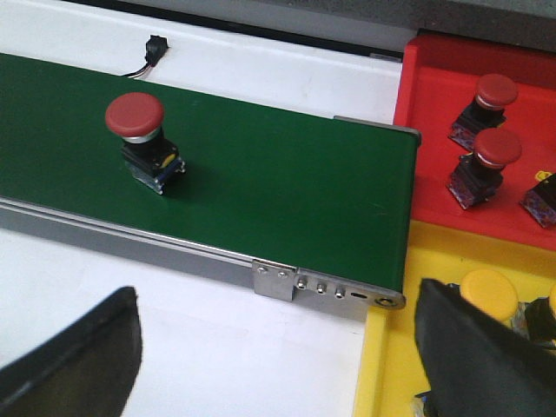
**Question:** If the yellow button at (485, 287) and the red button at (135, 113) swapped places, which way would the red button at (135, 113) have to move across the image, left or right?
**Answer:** right

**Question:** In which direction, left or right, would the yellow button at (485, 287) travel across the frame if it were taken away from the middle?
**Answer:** right

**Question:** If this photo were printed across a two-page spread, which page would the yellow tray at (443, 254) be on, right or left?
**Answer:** right

